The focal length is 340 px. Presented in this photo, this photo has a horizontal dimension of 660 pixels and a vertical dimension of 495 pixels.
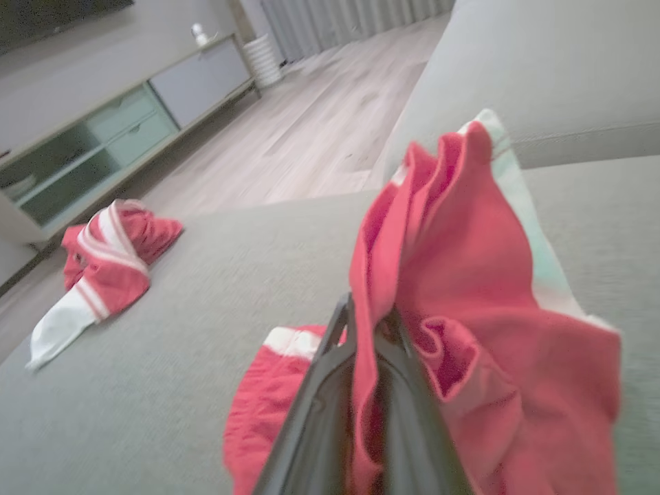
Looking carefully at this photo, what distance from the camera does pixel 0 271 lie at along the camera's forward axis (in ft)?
5.94

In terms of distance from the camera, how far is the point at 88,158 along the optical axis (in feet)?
6.55

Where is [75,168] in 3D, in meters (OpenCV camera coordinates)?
(-1.377, -0.424, 1.968)

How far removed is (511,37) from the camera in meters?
0.64

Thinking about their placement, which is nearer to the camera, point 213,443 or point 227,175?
point 213,443

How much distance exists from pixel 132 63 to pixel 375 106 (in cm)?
173.8

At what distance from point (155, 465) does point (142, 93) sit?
2346 mm

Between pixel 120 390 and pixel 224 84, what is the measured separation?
273.7 centimetres

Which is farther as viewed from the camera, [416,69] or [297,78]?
[297,78]

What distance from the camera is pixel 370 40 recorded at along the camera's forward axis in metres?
3.12

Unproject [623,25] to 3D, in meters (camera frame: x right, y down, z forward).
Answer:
(0.470, -0.360, 0.508)

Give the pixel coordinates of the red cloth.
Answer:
[464,275]

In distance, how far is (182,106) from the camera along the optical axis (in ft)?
7.55

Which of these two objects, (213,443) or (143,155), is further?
(143,155)

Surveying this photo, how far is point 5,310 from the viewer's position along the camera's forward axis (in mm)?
1646

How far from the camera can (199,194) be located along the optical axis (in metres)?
1.77

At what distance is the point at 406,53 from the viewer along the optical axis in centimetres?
233.7

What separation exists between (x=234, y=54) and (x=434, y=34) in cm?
149.5
